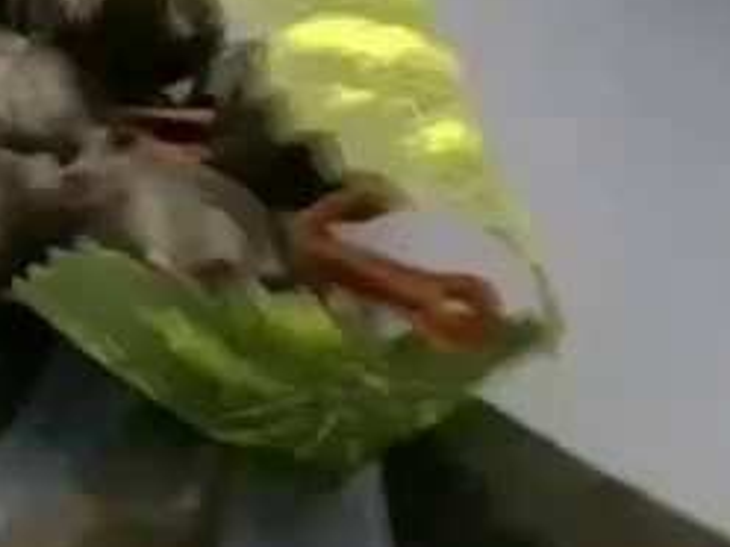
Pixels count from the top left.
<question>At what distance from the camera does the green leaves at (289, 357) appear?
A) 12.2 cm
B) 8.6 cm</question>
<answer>B) 8.6 cm</answer>
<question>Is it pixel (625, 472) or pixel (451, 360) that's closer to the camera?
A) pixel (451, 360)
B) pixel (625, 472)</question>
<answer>A) pixel (451, 360)</answer>
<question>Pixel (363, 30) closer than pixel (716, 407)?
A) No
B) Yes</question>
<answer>B) Yes</answer>
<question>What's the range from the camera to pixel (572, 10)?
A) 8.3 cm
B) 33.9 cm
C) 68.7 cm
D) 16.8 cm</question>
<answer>D) 16.8 cm</answer>
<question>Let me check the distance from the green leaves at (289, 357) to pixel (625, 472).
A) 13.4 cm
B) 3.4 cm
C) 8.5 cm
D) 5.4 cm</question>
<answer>D) 5.4 cm</answer>
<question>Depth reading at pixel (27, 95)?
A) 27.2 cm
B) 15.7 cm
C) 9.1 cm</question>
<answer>C) 9.1 cm</answer>
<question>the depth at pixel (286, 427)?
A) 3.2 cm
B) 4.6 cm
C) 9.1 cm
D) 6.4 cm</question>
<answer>C) 9.1 cm</answer>
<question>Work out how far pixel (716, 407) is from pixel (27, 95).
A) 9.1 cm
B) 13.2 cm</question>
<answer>A) 9.1 cm</answer>
